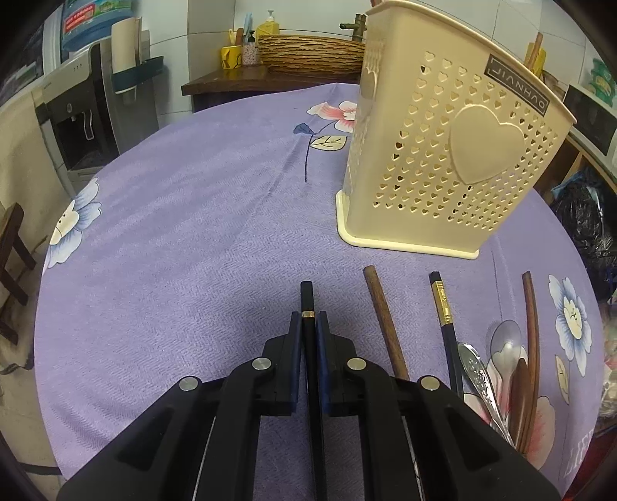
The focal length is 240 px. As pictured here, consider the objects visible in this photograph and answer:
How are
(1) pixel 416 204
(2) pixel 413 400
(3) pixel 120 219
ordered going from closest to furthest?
(2) pixel 413 400 < (1) pixel 416 204 < (3) pixel 120 219

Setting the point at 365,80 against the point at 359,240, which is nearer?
the point at 365,80

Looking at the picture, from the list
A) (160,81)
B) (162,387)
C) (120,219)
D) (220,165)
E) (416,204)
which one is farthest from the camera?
(160,81)

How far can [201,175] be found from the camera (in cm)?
19.8

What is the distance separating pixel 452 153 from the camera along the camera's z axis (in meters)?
0.10

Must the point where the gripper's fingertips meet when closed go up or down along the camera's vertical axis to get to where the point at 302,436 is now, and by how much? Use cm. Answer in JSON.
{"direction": "down", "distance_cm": 5.2}

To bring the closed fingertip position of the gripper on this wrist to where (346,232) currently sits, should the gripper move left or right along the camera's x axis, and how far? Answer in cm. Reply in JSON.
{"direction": "right", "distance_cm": 2.7}

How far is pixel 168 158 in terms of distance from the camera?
0.701 ft

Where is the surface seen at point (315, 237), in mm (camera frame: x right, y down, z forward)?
(4, -15, 167)

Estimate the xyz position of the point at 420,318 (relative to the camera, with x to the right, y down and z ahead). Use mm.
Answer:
(72, 39, 137)

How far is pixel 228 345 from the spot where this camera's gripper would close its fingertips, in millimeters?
47

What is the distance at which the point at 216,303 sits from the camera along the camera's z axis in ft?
0.42

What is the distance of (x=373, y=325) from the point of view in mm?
132

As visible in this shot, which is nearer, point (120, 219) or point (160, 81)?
point (120, 219)

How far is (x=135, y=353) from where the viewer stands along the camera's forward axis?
0.335 ft

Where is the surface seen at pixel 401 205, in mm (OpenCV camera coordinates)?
(59, -34, 140)

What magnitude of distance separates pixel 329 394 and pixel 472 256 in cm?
17.7

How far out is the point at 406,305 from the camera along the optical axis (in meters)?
0.14

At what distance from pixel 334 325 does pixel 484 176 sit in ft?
0.42

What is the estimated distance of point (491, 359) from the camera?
119 millimetres

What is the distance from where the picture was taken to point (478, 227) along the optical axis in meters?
0.14

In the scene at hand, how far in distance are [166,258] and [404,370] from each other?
0.17 meters

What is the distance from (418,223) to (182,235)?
0.17 metres

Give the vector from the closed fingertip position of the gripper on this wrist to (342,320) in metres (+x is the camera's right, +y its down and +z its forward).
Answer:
(0.019, 0.001, 0.002)

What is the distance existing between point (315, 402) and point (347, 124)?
0.33 metres

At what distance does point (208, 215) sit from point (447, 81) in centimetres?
17.6

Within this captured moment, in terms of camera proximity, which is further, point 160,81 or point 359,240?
point 160,81
